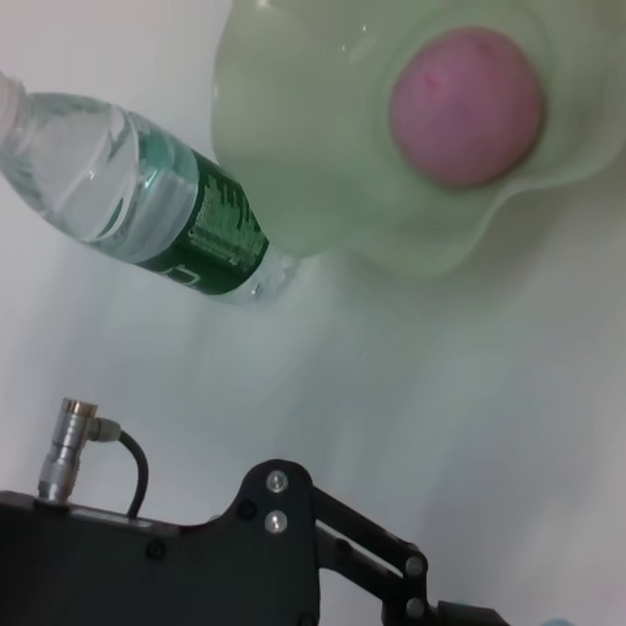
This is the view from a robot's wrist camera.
### Please report the distance between the lens and the bottle.
1) 7 inches
2) 12 inches
3) 21 inches
4) 4 inches
2

### Please report the distance between the lens and the plate.
1) 29 inches
2) 15 inches
2

### Please report the distance between the lens and the peach.
1) 25 inches
2) 50 inches
3) 6 inches
4) 13 inches
4

### Measure how far the bottle @ [131, 183] and the peach @ [467, 106] are from each other. A rough figure will do.
5 inches

